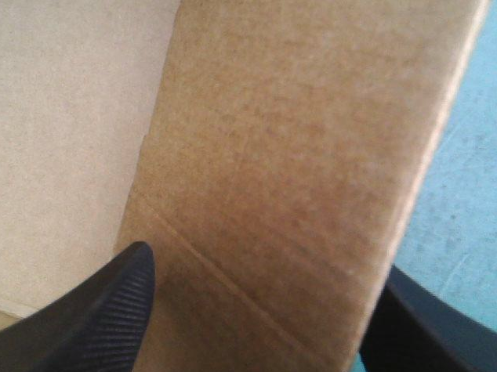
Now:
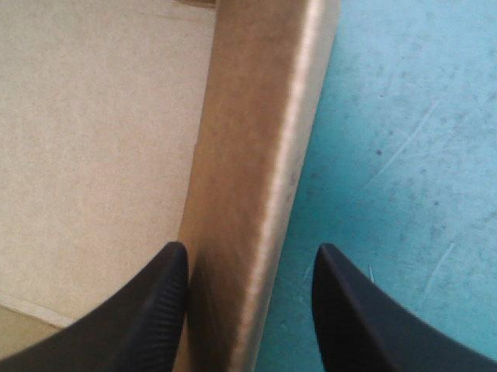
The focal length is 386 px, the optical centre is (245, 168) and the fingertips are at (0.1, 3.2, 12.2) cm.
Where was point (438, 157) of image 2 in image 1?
[458, 175]
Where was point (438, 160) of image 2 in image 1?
[458, 178]
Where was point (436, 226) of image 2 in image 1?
[451, 238]
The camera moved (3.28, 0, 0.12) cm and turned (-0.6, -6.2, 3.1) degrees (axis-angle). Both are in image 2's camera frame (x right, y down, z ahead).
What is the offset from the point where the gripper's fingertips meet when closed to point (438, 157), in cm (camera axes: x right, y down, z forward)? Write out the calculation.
Match in image 1: (458, 175)
Lens distortion: small
With the camera's turn undone = (458, 175) rotated by (0.6, 6.2, -3.1) degrees = (516, 158)
Shift in x = 516 − 438 = 78 px
Pixels from centre = 516 − 245 = 271 px
Depth = (focal length × move right − pixels from centre × move ahead) / shift = (386 × 3.28 − 271 × 0.12) / 78 = (1266.08 − 32.52) / 78 = 1233.56 / 78 = 15.8 cm
Right of the camera ≈ 7.8 cm
Down from the camera ≈ -0.5 cm
From the fingertips = (right, down, depth) − fingertips = (7.8, -0.5, 15.8) − (0.1, 3.2, 12.2) = (7.7, -3.7, 3.6) cm
Would closing now pinch that exact spot? no
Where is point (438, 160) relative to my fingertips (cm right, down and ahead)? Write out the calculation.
Match in image 1: (458, 178)
Lens distortion: small
With the camera's turn undone = (458, 178) rotated by (0.6, 6.2, -3.1) degrees = (516, 161)
Shift in x = 516 − 438 = 78 px
Pixels from centre = 516 − 245 = 271 px
Depth = (focal length × move right − pixels from centre × move ahead) / shift = (386 × 3.28 − 271 × 0.12) / 78 = (1266.08 − 32.52) / 78 = 1233.56 / 78 = 15.8 cm
Right of the camera ≈ 7.8 cm
Down from the camera ≈ -0.3 cm
From the fingertips = (right, down, depth) − fingertips = (7.8, -0.3, 15.8) − (0.1, 3.2, 12.2) = (7.7, -3.5, 3.6) cm
Would closing now pinch that exact spot? no
